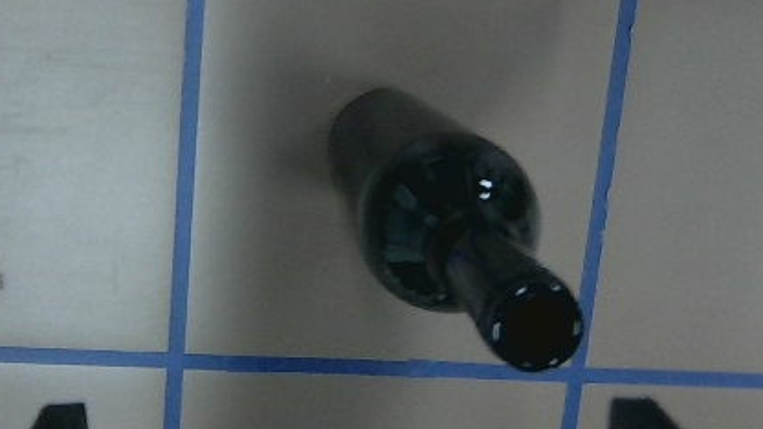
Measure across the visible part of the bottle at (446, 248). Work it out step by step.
Real size ≈ 6.8 cm
Edge pixels: (413, 303), (504, 153)
Apparent size = √((504 - 413)² + (303 - 153)²) = 175 px
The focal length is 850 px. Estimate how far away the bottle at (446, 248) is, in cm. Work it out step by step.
Distance from the camera = focal length × real size / apparent size = 850 × 6.8 / 175 = 33.0 cm
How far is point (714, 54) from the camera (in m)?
0.481
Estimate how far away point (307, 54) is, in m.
0.471
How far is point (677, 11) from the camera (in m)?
0.476
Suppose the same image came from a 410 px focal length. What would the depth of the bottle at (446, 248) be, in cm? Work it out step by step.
Distance from the camera = focal length × real size / apparent size = 410 × 6.8 / 175 = 15.9 cm
